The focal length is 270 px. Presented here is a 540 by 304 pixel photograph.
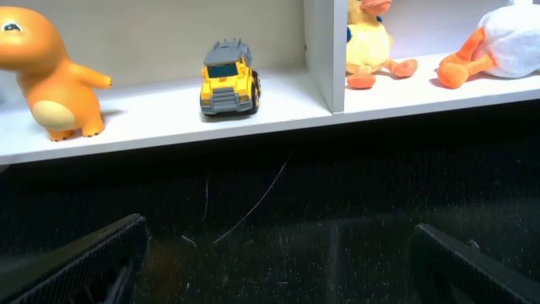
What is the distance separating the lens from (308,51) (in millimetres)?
401

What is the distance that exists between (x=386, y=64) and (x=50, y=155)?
410 millimetres

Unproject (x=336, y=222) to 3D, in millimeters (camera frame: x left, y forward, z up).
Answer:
(-76, 288, -73)

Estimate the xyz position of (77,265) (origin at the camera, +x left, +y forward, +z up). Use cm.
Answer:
(4.6, 6.6, -2.8)

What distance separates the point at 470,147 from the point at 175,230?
39.0 centimetres

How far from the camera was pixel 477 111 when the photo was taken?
1.406 feet

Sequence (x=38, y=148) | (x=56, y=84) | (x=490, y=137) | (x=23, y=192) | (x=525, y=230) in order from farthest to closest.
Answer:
(x=23, y=192)
(x=490, y=137)
(x=38, y=148)
(x=56, y=84)
(x=525, y=230)

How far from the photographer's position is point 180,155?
43.9cm

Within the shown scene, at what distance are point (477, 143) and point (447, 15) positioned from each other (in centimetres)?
18.9

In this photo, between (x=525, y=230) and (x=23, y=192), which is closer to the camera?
(x=525, y=230)

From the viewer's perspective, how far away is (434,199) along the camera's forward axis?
0.969ft

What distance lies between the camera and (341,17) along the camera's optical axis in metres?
0.249

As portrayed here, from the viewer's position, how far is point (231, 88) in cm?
27.8

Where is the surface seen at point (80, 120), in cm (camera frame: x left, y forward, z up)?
(20.2, 29.9, 3.6)

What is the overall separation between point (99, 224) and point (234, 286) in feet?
0.658

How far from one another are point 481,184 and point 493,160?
56 millimetres

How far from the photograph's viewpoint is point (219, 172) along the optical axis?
15.26 inches

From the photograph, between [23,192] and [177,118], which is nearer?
[177,118]

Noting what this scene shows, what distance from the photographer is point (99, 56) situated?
0.435 metres

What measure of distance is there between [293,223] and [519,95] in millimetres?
269

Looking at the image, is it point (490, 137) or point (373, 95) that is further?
point (490, 137)

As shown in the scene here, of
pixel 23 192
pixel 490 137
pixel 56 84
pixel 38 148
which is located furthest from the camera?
pixel 23 192

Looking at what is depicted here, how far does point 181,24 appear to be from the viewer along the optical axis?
41.4cm
